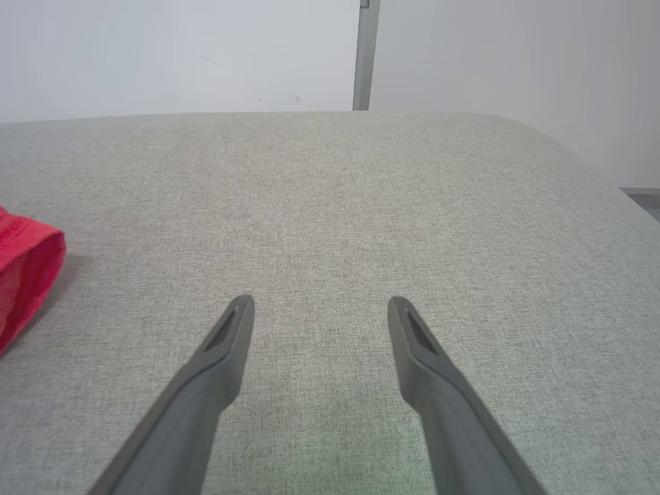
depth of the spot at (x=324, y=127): 35.6 cm
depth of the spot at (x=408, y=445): 14.2 cm
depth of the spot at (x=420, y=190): 27.4 cm
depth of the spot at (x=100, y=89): 54.5 cm
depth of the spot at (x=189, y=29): 50.4 cm
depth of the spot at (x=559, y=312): 19.5 cm
